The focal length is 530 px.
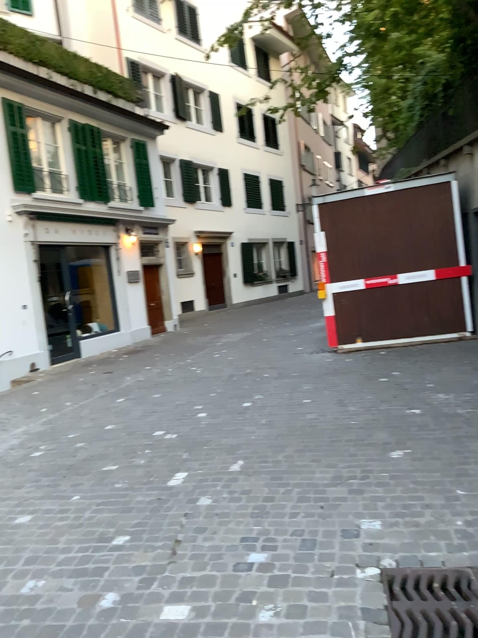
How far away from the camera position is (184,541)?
9.30ft

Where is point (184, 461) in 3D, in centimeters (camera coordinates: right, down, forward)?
(-42, 116, 412)

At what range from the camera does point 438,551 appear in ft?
8.19

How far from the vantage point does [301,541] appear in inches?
106

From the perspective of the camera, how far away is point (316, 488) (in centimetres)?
330

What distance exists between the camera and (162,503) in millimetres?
3354

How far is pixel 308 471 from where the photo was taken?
3600 millimetres

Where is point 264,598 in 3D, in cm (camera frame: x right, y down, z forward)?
(11, 123, 227)

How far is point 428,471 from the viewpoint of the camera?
3334 millimetres

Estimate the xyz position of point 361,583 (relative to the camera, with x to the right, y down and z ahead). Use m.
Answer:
(0.53, 1.17, 2.30)

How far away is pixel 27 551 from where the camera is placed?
2.94 m

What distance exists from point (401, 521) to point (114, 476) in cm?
214

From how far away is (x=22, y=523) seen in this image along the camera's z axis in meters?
3.31

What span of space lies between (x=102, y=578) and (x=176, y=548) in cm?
39
